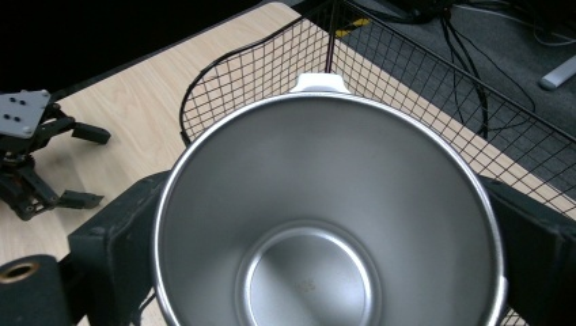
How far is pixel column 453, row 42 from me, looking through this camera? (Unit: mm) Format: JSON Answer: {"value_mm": 1532}
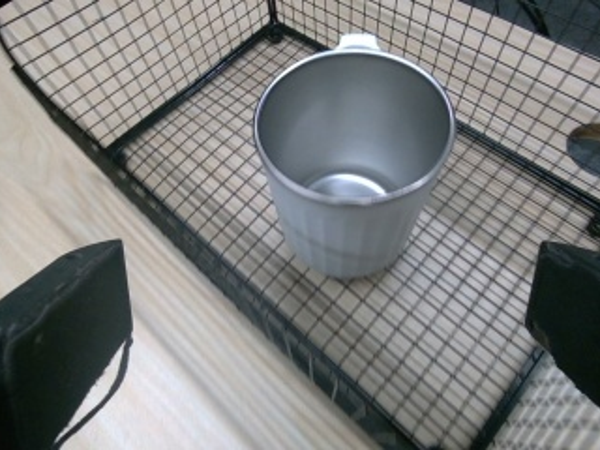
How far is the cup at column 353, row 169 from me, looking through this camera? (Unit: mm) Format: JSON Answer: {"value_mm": 276}
